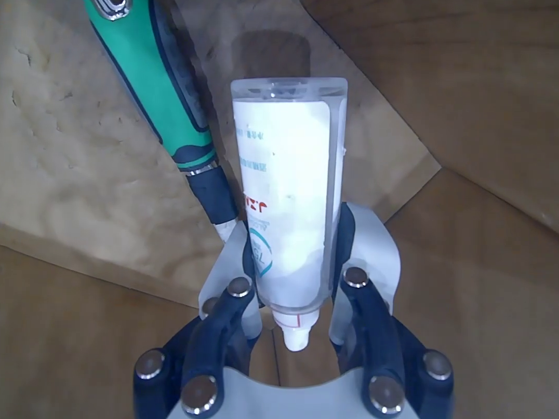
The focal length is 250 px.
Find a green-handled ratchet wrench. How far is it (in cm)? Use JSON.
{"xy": [133, 31], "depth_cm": 9.3}
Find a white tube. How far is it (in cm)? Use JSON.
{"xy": [290, 123], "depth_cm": 7.3}
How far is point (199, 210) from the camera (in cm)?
16.6
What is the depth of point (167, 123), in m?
0.116
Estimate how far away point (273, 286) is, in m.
0.105
